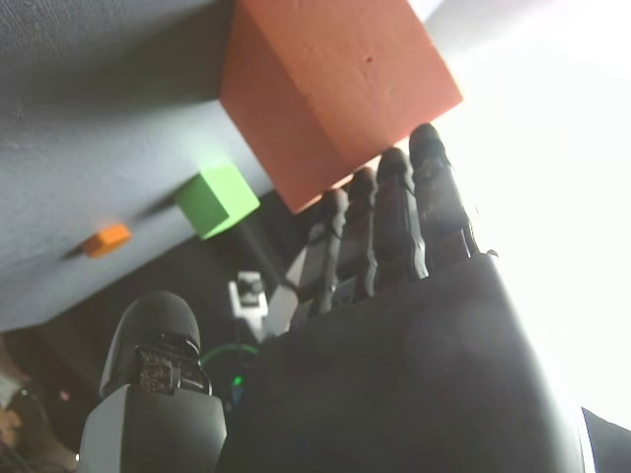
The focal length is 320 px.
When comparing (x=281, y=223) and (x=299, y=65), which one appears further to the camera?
(x=281, y=223)

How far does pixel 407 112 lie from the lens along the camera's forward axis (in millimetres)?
186

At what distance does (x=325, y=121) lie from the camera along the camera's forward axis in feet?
0.568

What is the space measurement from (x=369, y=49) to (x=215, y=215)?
28.4cm

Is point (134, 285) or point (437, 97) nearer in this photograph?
point (437, 97)

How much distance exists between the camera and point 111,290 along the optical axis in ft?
2.373

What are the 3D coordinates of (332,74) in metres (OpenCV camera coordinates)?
(-0.003, -0.095, 0.175)

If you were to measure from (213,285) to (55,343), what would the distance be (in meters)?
0.342

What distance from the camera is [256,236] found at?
2.717ft

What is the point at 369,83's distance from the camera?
180 mm

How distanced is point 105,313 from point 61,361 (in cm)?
13.1

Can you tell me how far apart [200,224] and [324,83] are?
0.297 meters

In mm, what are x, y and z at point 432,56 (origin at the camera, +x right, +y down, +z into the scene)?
(56, -115, 190)

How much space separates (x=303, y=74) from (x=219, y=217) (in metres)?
0.266

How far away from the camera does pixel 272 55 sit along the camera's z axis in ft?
0.560

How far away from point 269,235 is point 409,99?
690 millimetres

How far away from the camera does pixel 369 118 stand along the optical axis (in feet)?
0.589

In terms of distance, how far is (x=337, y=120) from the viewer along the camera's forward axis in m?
0.175

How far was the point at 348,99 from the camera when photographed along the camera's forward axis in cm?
17.7

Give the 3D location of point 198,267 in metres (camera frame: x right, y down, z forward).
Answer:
(-0.333, 0.038, 0.780)
